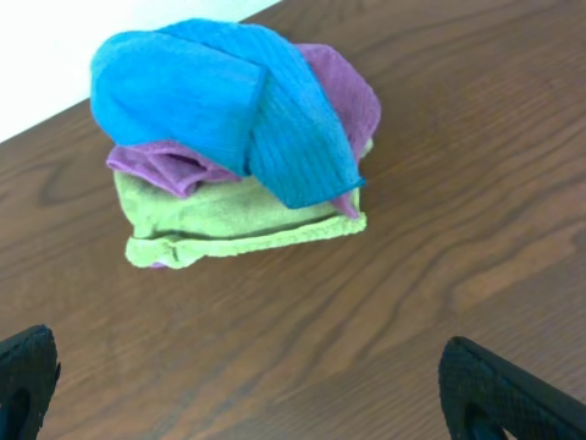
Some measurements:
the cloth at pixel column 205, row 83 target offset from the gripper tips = left by 3 cm, up by 4 cm, forward by 19 cm
